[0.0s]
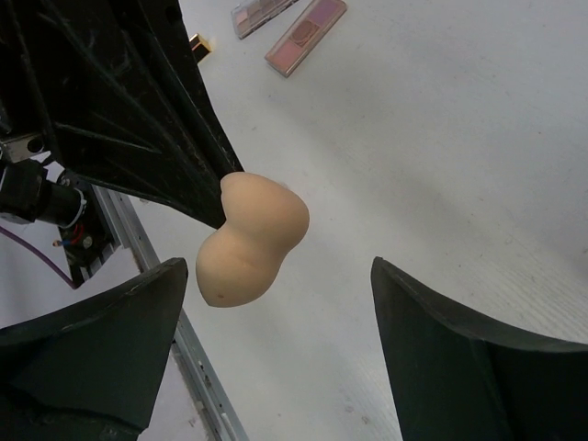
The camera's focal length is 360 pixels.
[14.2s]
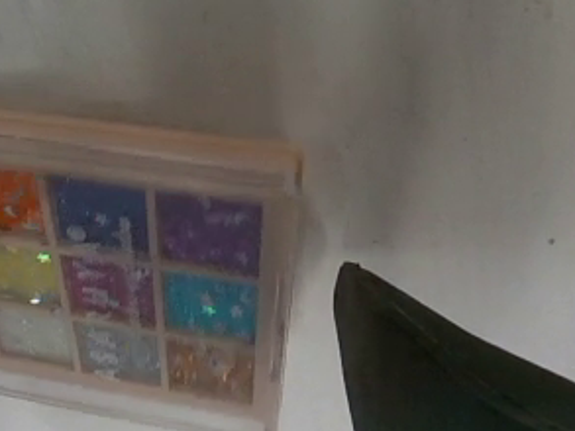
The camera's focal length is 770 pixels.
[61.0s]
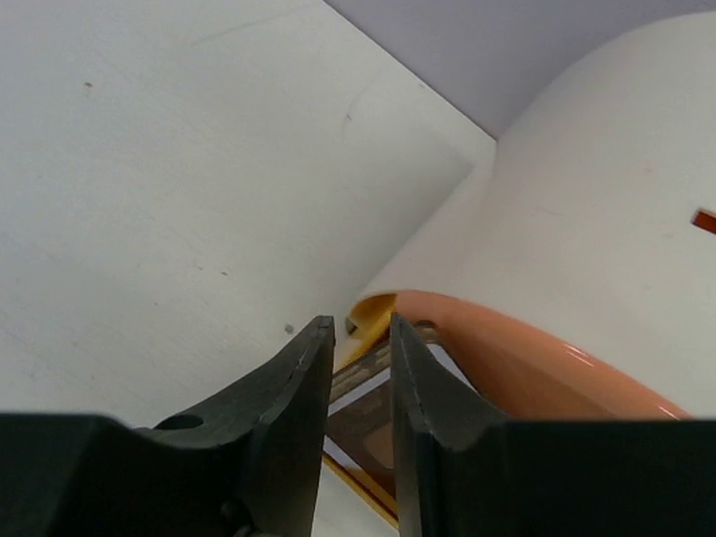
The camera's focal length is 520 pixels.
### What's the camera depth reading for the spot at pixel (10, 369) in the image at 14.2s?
That's 0.167 m.

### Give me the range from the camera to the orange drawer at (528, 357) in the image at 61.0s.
It's about 0.141 m away.

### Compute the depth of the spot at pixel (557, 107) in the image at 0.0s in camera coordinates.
Close to 0.281 m.

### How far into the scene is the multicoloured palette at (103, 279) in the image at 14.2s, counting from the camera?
Depth: 0.146 m.

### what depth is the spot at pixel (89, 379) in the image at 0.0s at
Approximately 0.080 m.

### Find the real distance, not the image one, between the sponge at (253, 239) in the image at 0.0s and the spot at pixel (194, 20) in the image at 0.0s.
Roughly 0.568 m in a straight line.

